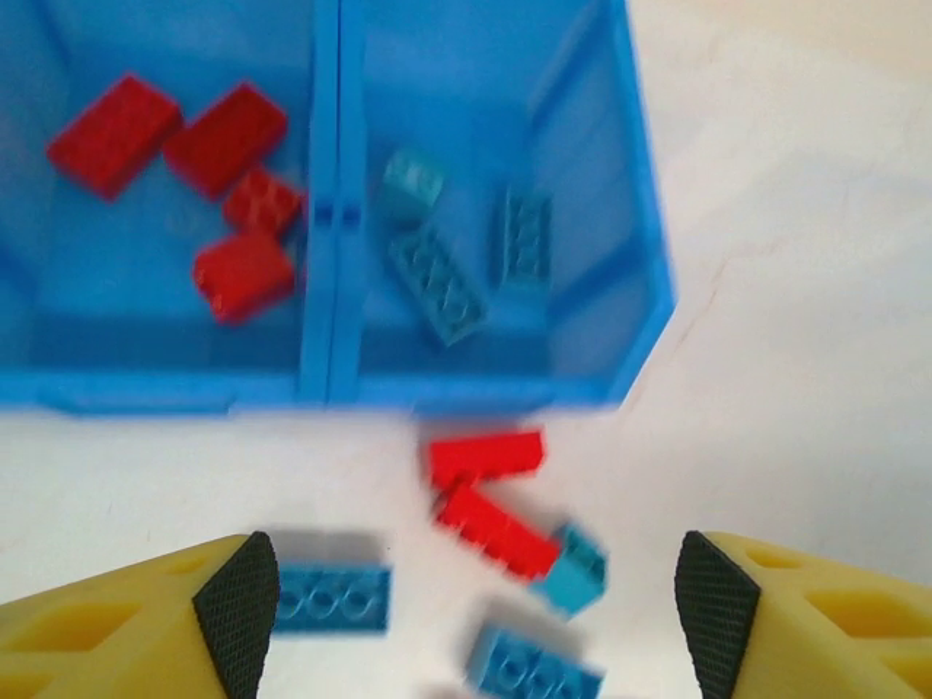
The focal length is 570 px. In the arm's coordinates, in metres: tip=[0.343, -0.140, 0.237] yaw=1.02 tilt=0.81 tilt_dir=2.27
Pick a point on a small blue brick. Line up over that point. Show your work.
Small blue brick: at (325, 597)
Going straight down, the gripper lands at: (340, 543)
Offset right in the image ≈ -0.007 m
Offset up in the image ≈ -0.024 m
Image right, in the arm's axes = (cos(yaw), sin(yaw)) = (cos(1.02), sin(1.02)) = (0.523, 0.852)
Image up, in the arm's axes = (-sin(yaw), cos(yaw)) = (-0.852, 0.523)
Move = offset right × image right + offset up × image up = -0.007 × (0.523, 0.852) + (-0.024) × (-0.852, 0.523) = (0.017, -0.019) m
Goal = tip + move = (0.343, -0.140) + (0.017, -0.019) = (0.360, -0.159) m
Distance to move = √(0.017² + (-0.019)²) = 0.025 m
Already lined up (within 0.02 m)? 0.025 ≥ 0.02, so no
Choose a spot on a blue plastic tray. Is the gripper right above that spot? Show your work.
Blue plastic tray: at (516, 91)
Going straight down, the gripper lands at: (340, 543)
Offset right in the image ≈ 0.099 m
Offset up in the image ≈ 0.291 m
Image right, in the arm's axes = (cos(yaw), sin(yaw)) = (cos(1.02), sin(1.02)) = (0.523, 0.852)
Image up, in the arm's axes = (-sin(yaw), cos(yaw)) = (-0.852, 0.523)
Move = offset right × image right + offset up × image up = 0.099 × (0.523, 0.852) + 0.291 × (-0.852, 0.523) = (-0.196, 0.237) m
Goal = tip + move = (0.343, -0.140) + (-0.196, 0.237) = (0.147, 0.097) m
Distance to move = √((-0.196)² + 0.237²) = 0.308 m
Lined up (within 0.02 m)? 0.308 ≥ 0.02, so no
